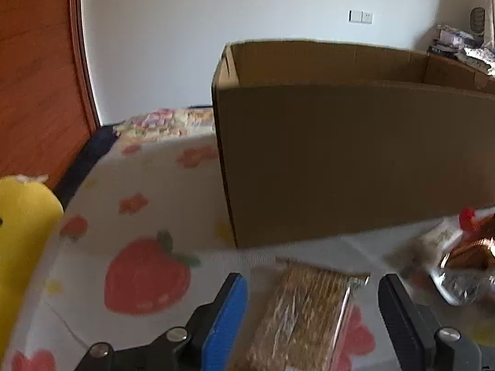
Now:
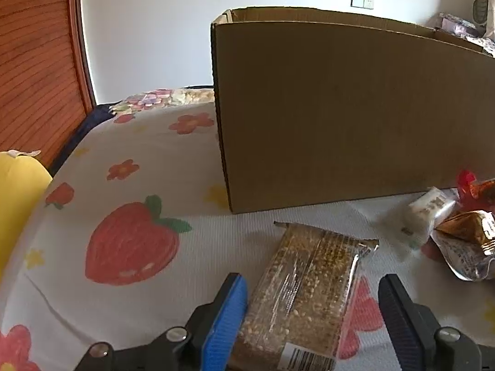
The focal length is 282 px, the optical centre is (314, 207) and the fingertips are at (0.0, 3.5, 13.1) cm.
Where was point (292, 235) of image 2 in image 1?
[291, 273]
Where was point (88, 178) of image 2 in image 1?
[99, 211]
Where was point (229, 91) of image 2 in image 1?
[232, 147]
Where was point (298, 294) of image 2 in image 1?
[297, 324]
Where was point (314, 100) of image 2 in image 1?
[310, 153]
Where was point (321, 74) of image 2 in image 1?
[316, 131]
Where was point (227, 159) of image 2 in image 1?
[232, 204]
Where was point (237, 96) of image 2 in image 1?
[240, 151]
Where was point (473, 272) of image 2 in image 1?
[463, 295]
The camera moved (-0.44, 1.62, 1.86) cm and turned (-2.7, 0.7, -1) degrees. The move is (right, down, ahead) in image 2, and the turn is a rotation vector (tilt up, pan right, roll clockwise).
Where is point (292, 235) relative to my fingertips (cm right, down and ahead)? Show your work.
Match in image 1: (291, 273)
Lens distortion: small
With the camera's turn undone = (291, 273) rotated by (2.7, -0.7, 1) degrees = (287, 259)
Disparity in y = 259 - 235 = 24 px
Pixels from centre = 259 - 207 = 52 px
Depth = (focal length * move down - pixels from centre * move ahead) / disparity = (282 * 1.62 - 52 * 1.86) / 24 = (456.84 - 96.72) / 24 = 360.12 / 24 = 15.0 cm
Right of the camera = (x - centre x) * depth / focal length = (292 - 314) * 15.0 / 282 = -1.2 cm
Down from the camera = (y - centre y) * depth / focal length = (235 - 207) * 15.0 / 282 = 1.5 cm
Offset = (right, down, depth) - fingertips = (-1.2, 1.5, 15.0) - (0.0, 3.5, 13.1) = (-1.2, -2.0, 1.9) cm
Would the fingertips close on that exact spot? no
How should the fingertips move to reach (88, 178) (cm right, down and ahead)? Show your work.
Match in image 1: (99, 211)
Lens distortion: too large to triangulate
Depth: about 20.0 cm
Right of the camera: about -21.2 cm
Down from the camera: about -2.7 cm
Offset = (right, down, depth) - fingertips = (-21.2, -2.7, 20.0) - (0.0, 3.5, 13.1) = (-21.2, -6.2, 6.9) cm
Would the fingertips close on that exact spot? no
